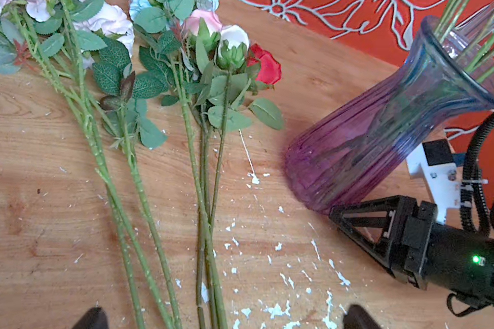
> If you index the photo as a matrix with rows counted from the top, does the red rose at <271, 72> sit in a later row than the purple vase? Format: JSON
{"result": "no"}
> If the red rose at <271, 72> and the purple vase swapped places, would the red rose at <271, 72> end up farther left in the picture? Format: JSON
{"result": "no"}
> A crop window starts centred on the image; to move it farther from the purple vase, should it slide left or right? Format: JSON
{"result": "left"}
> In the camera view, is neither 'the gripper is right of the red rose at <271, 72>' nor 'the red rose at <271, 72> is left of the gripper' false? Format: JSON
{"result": "no"}
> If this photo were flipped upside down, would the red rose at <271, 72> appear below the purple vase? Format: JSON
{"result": "yes"}
